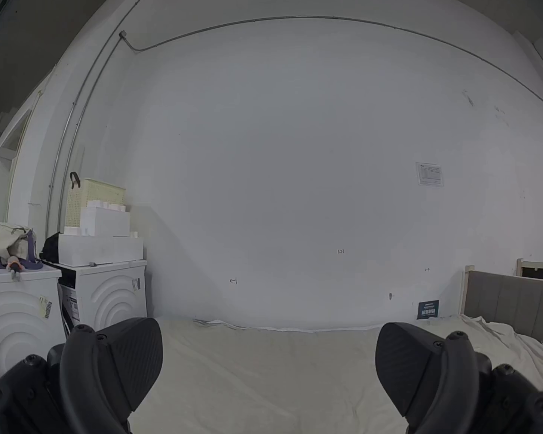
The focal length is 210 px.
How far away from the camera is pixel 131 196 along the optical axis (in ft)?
4.648

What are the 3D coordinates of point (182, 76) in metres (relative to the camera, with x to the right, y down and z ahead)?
(-0.781, -1.246, 1.508)

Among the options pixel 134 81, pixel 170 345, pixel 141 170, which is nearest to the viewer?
pixel 170 345

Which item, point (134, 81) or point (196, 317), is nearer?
point (196, 317)

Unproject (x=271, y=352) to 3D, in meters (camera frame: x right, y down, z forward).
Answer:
(0.001, 0.587, 0.799)

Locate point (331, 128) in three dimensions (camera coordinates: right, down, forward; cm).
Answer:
(39.2, -58.7, 128.4)

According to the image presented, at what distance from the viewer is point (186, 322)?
103.9cm

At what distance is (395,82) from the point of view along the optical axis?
1.276 meters

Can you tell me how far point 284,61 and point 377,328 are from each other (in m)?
1.972

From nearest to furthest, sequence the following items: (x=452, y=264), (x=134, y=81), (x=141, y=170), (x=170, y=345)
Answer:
1. (x=170, y=345)
2. (x=452, y=264)
3. (x=141, y=170)
4. (x=134, y=81)

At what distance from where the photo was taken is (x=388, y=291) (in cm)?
111.4

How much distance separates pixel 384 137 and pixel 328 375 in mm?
1394

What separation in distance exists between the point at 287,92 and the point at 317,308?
1.452 meters

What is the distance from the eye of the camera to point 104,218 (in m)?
0.909

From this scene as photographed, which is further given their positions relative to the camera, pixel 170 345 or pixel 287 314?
pixel 287 314

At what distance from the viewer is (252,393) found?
51.0 cm

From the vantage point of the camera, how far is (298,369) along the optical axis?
659mm

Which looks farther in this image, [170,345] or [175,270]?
[175,270]

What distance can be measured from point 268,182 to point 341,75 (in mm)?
1027

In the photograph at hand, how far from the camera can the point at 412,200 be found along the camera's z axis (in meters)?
1.165

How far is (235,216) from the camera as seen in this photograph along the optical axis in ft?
4.221

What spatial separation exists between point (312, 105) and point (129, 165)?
1476 mm

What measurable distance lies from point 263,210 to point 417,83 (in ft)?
5.414
